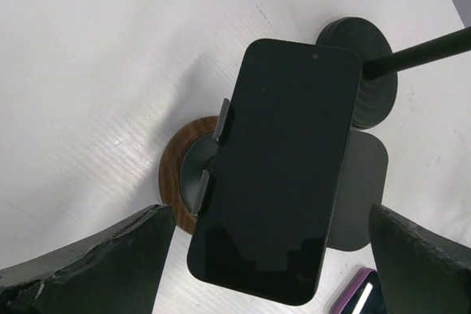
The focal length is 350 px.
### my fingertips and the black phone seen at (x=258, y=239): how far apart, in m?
0.042 m

